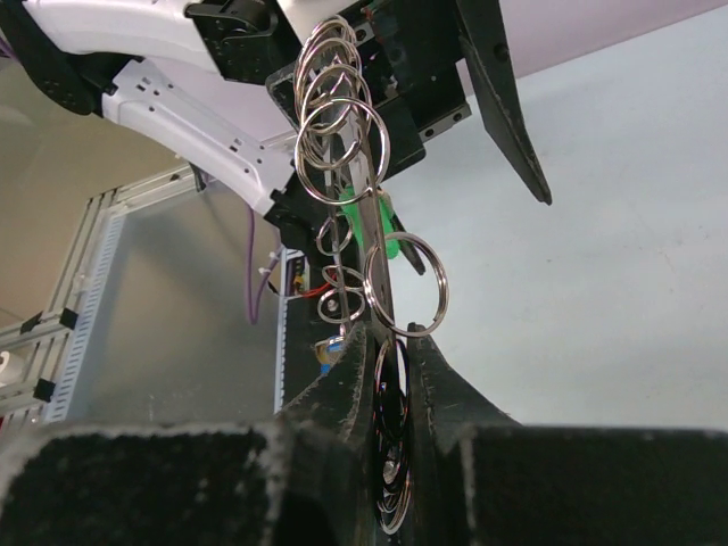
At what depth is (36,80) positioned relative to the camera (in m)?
0.477

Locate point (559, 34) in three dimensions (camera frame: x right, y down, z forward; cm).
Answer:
(31.1, -37.9, 75.6)

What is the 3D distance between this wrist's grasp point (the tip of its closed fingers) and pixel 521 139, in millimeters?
147

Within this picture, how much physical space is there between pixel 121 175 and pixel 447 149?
2.398 feet

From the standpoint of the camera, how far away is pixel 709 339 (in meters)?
0.437

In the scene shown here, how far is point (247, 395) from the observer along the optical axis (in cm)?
61.0

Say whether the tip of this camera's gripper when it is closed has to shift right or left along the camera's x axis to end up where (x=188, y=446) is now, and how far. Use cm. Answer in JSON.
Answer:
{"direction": "left", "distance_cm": 2.2}

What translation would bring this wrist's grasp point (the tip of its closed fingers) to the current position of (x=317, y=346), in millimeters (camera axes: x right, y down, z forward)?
(-65, 71, 449)

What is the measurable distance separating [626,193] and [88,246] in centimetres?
89.7

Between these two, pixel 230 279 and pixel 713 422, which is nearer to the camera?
pixel 713 422

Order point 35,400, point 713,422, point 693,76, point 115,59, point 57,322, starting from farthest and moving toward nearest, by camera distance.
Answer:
point 57,322
point 35,400
point 693,76
point 115,59
point 713,422

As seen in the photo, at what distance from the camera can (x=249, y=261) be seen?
0.735m

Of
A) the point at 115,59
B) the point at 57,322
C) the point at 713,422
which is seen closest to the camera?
the point at 713,422

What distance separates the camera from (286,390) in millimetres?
584

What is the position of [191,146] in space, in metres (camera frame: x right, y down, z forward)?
(-0.180, -0.133, 0.527)

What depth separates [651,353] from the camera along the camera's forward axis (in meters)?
0.452

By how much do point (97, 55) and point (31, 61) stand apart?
0.175 ft

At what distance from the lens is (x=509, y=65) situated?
0.793 ft

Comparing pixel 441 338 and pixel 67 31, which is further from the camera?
pixel 441 338

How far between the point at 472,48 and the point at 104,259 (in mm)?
826

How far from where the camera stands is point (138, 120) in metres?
0.510

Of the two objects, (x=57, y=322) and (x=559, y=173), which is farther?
(x=57, y=322)

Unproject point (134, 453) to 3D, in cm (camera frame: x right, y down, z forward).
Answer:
(-1.5, 1.2, 3.4)

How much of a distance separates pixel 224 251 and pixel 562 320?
0.511m

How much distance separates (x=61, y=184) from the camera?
3.809ft

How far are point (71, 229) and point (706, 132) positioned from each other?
1.214 meters

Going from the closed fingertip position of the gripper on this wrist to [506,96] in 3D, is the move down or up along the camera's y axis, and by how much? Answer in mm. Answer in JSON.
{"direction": "up", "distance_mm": 107}
